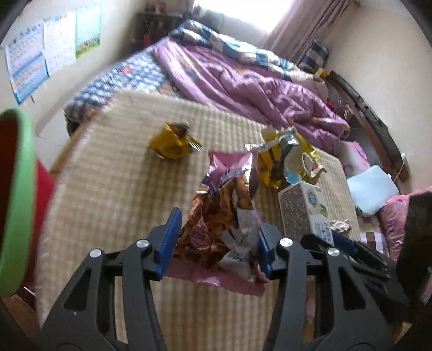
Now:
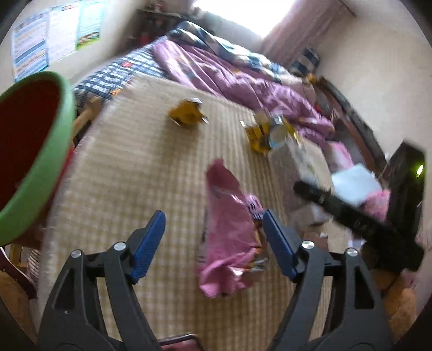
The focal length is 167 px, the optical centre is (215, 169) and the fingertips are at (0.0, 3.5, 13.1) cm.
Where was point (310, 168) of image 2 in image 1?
[324, 210]
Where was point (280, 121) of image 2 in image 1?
[294, 140]
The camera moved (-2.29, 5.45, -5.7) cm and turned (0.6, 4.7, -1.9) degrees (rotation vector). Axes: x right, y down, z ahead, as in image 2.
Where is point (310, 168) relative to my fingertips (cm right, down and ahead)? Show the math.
In image 1: (324, 210)
Lens distortion: too large to triangulate
Depth ≈ 19.7 cm
Right of the camera ≈ 12.8 cm
Down from the camera ≈ -0.2 cm
From the fingertips = (right, down, depth) - fingertips = (12.8, -0.2, 19.7) - (0.0, 3.5, 13.1) = (12.8, -3.7, 6.6) cm
Would the fingertips close on that exact spot? no
